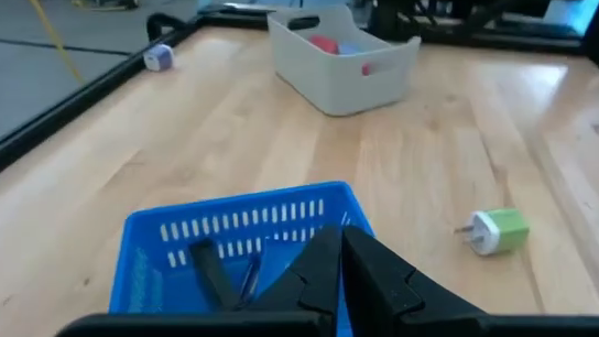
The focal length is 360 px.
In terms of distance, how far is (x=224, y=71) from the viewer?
1.844ft

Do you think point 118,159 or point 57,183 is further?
point 118,159

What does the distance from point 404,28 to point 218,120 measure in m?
0.43

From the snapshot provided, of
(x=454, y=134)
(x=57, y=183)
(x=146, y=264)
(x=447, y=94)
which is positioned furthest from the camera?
(x=447, y=94)

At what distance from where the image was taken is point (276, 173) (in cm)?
36.5

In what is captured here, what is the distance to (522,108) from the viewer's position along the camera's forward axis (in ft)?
1.56

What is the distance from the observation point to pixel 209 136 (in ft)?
1.37

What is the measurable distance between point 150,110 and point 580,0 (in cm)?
84.3

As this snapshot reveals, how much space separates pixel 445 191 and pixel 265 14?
0.56 m

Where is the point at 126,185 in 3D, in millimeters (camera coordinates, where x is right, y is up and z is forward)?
(-169, -17, 349)

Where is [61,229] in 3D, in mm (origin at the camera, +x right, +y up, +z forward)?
(-203, -52, 304)

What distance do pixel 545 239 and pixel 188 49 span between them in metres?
0.60

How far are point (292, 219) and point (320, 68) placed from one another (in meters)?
0.22

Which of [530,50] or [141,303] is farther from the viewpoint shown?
[530,50]

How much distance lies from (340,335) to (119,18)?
416.6cm

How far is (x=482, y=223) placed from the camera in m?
0.27

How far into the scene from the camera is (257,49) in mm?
637

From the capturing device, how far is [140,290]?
0.22 metres

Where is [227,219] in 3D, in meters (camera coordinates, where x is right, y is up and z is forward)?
(-0.052, -0.037, 0.256)

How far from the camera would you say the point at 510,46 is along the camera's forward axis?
646mm

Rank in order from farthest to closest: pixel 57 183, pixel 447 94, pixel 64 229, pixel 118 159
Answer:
pixel 447 94 → pixel 118 159 → pixel 57 183 → pixel 64 229

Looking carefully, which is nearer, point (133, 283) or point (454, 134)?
point (133, 283)

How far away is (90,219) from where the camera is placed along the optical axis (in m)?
0.31
